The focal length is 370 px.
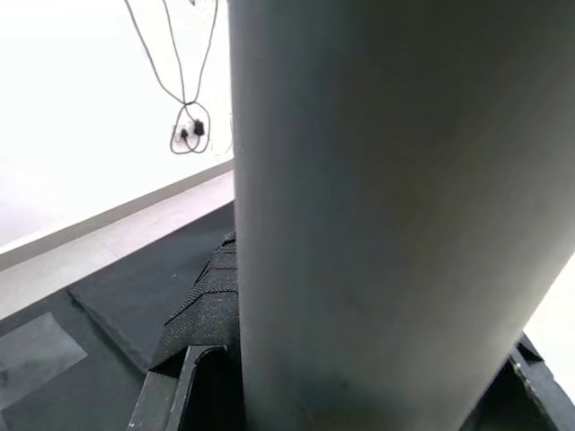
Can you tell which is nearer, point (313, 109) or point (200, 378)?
point (313, 109)

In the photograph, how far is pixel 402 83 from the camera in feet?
0.113

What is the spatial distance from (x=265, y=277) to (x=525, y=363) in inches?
1.89

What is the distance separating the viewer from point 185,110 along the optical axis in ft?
4.630

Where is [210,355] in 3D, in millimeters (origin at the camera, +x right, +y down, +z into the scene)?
(-13, 24, 60)

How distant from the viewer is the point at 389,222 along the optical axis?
41 millimetres

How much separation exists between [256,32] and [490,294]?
4.2 cm

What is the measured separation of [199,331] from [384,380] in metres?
0.031

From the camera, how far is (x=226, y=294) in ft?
0.230

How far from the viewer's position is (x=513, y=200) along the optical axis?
0.128 ft

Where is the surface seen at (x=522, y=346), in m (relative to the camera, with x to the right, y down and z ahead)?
(0.041, 0.024, 0.064)

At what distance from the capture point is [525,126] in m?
0.035

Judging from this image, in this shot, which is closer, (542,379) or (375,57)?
(375,57)

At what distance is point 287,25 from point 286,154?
0.013 metres

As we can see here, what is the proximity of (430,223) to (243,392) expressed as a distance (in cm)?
4.6

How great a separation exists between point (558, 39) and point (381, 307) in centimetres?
3.4

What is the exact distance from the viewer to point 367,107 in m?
0.036

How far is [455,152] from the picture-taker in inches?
1.43

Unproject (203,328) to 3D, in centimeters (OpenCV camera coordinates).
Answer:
(-1.5, 2.1, 6.4)

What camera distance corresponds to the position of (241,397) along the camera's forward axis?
6.5 cm

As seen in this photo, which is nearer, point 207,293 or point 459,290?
point 459,290
